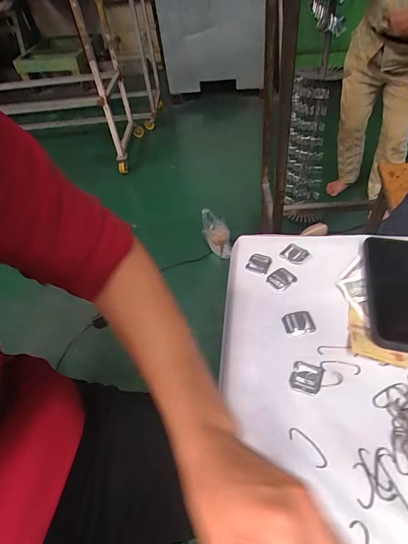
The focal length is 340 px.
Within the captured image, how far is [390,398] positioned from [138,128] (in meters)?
2.56

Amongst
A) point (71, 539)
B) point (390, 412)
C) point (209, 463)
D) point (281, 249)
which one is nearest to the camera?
point (209, 463)

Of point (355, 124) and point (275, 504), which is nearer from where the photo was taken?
point (275, 504)

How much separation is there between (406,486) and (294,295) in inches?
8.58

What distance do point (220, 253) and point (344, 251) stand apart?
1.15 m

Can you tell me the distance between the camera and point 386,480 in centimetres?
28.7

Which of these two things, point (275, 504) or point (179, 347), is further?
point (179, 347)

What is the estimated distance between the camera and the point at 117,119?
8.580ft

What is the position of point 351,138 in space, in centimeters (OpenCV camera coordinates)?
(77.0, -69.4, 175.9)

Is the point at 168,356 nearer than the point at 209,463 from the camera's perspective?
No

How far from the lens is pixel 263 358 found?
14.77 inches

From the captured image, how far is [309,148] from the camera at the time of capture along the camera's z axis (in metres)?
1.52

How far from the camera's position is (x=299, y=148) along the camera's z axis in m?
1.54

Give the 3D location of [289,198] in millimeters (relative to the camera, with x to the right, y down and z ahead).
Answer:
(442, -378, 1748)

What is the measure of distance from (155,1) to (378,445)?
8.580ft

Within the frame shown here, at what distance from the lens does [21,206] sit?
0.759ft

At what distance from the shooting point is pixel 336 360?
364 millimetres

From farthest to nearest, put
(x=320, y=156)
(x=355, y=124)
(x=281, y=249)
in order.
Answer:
1. (x=355, y=124)
2. (x=320, y=156)
3. (x=281, y=249)

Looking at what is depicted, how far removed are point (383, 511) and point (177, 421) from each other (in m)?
0.19

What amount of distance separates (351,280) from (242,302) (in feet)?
0.47

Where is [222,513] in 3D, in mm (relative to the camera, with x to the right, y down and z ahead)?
(11, 139, 196)

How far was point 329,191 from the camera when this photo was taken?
2019 millimetres

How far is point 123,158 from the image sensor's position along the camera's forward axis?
2.13m
